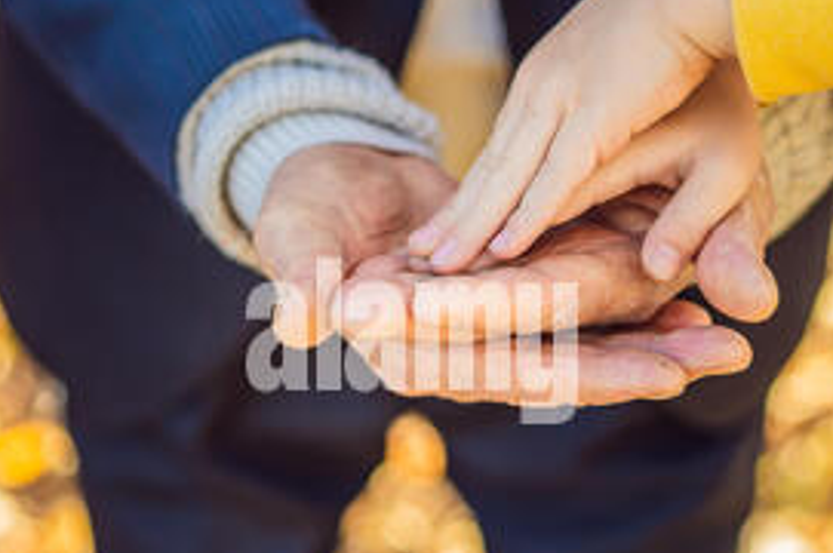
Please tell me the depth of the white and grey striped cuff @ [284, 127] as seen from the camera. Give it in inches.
Approximately 33.6 inches
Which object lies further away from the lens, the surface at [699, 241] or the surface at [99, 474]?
The surface at [99, 474]
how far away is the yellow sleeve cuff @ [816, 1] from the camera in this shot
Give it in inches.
Approximately 29.7 inches
